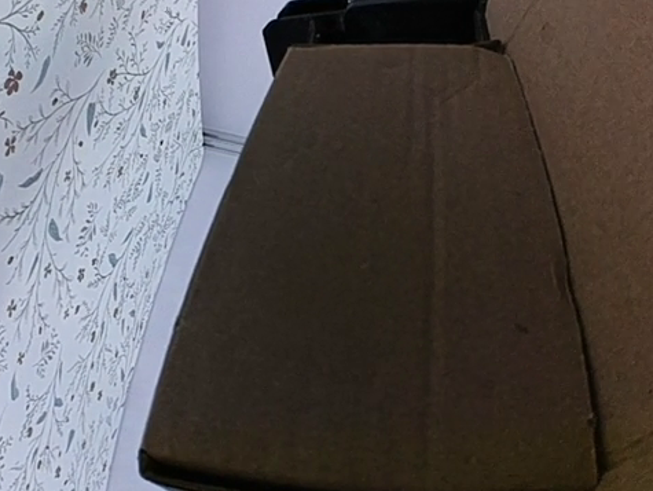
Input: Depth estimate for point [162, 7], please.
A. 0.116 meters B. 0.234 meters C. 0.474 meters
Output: C
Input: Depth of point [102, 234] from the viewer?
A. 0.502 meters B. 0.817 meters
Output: A
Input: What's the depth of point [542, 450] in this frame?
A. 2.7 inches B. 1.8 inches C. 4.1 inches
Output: B
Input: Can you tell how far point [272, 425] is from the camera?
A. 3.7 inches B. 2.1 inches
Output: B
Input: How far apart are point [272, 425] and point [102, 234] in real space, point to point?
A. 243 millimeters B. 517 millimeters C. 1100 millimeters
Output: B
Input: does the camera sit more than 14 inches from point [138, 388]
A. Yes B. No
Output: A
